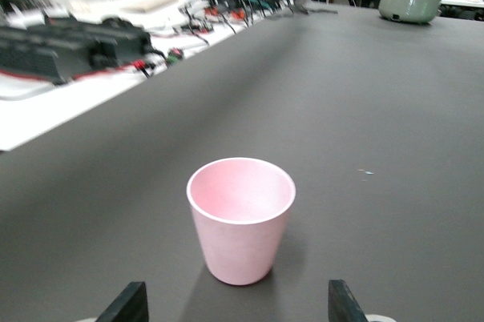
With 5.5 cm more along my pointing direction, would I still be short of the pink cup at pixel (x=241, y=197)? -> Yes
